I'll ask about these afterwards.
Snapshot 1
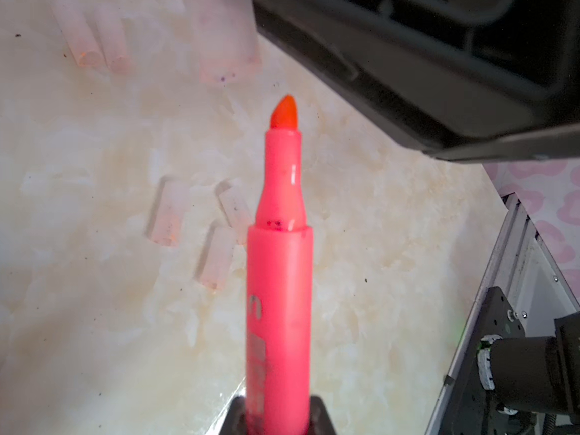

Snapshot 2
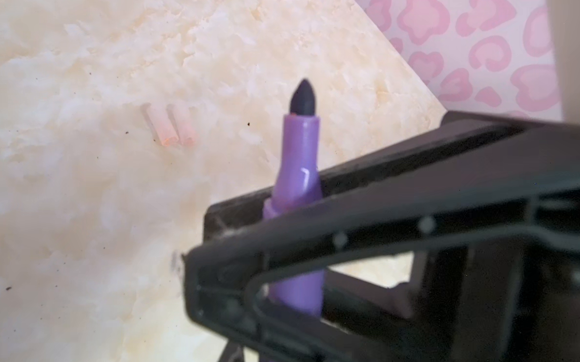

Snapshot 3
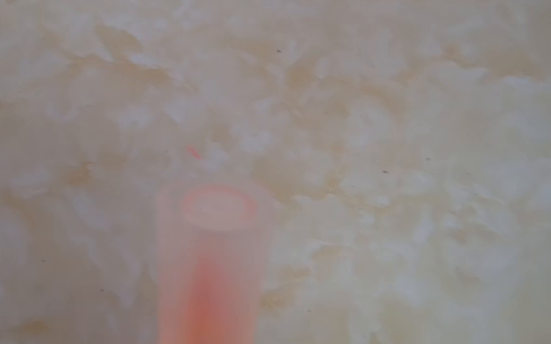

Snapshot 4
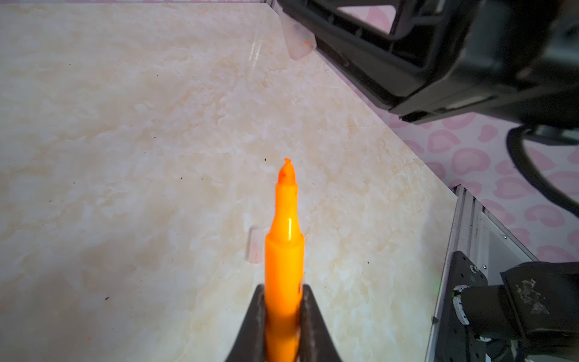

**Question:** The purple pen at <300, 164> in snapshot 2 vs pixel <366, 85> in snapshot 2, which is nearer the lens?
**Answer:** purple pen at <300, 164> in snapshot 2

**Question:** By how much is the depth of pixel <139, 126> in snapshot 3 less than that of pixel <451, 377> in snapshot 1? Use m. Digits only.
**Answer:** 0.141

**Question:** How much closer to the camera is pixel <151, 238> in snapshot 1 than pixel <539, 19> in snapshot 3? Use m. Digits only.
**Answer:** 0.049

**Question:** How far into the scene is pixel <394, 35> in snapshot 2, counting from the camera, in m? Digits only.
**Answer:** 0.621

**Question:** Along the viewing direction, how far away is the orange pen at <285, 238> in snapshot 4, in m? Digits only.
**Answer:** 0.069

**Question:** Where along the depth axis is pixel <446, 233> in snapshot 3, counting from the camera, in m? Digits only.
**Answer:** 0.196

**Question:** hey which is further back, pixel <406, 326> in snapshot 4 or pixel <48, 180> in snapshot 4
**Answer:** pixel <406, 326> in snapshot 4

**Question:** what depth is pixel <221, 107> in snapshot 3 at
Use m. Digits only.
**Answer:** 0.193

